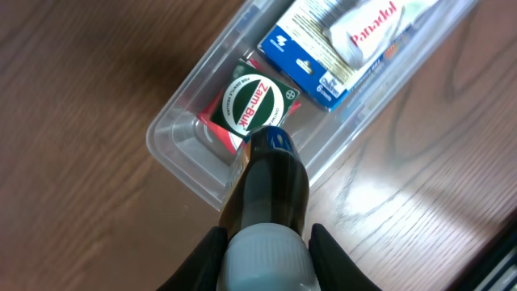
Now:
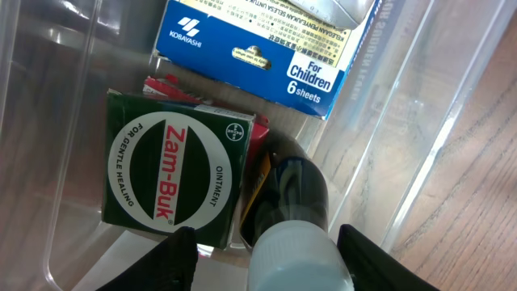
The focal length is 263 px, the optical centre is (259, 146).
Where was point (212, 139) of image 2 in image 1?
[279, 95]
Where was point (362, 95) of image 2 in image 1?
[354, 109]
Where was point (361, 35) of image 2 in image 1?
[361, 76]
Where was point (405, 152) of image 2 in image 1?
[369, 150]
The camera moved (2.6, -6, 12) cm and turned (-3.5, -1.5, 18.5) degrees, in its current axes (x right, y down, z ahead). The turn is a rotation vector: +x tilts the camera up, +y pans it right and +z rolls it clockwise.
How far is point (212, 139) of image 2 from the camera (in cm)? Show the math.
Same point in image 1: (279, 95)
Lens distortion: small
With the camera's turn undone = (279, 95) rotated by (3.5, 1.5, -18.5) degrees = (266, 73)
Parallax in y = 73 - 139 = -66 px
Pixels from centre = 73 - 146 = -73 px
Depth = (focal length * move down - pixels from centre * move ahead) / parallax = (263 * (-6) - (-73) * 12) / (-66) = (-1578 - (-876)) / (-66) = -702 / (-66) = 10.6 cm
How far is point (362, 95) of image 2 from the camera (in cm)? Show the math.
Same point in image 1: (354, 109)
Lens distortion: small
With the camera's turn undone = (354, 109) rotated by (3.5, 1.5, -18.5) degrees = (343, 62)
Parallax in y = 62 - 95 = -33 px
Pixels from centre = 62 - 146 = -84 px
Depth = (focal length * move down - pixels from centre * move ahead) / parallax = (263 * (-6) - (-84) * 12) / (-33) = (-1578 - (-1008)) / (-33) = -570 / (-33) = 17.3 cm
